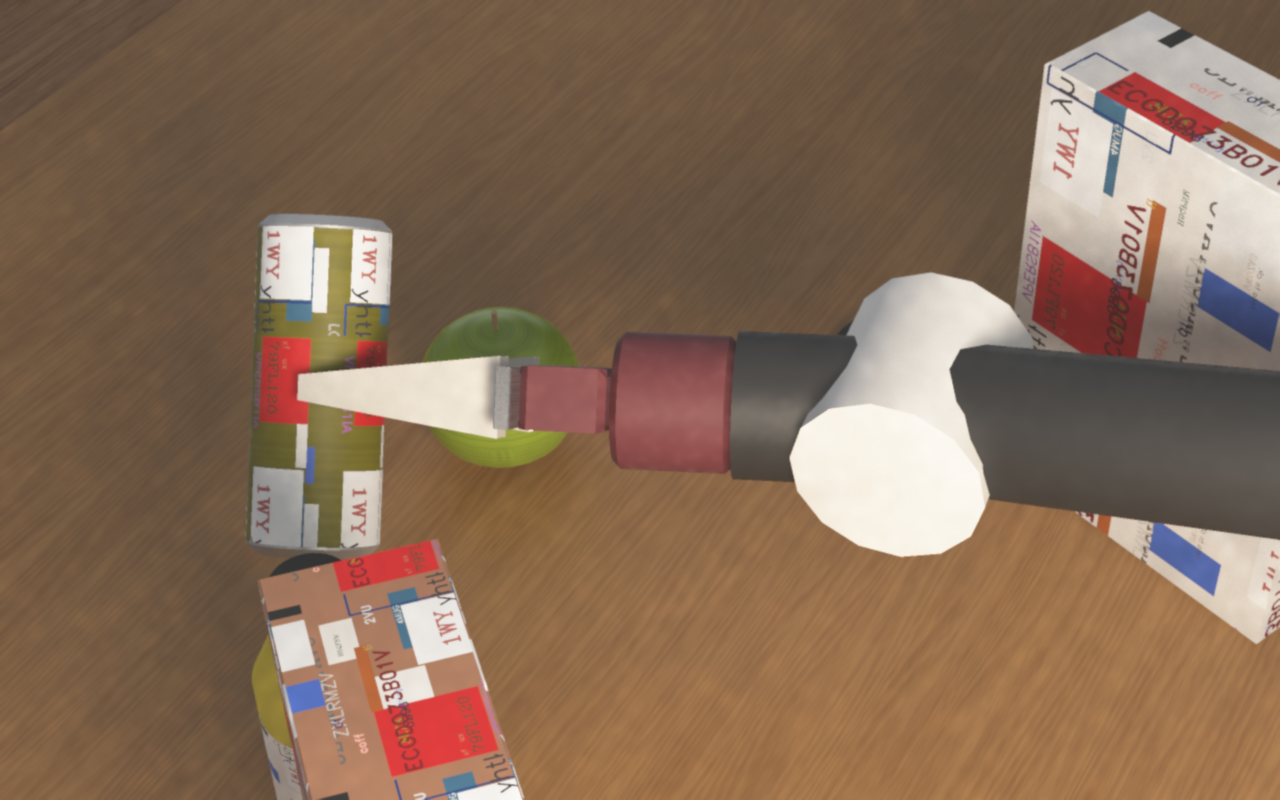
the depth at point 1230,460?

~0.718m

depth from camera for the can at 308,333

~0.822m

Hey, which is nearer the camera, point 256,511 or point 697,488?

point 256,511

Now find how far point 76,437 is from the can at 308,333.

~0.254m

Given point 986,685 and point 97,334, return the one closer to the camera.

point 986,685

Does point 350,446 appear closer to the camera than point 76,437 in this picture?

yes

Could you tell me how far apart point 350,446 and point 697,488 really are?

~0.215m

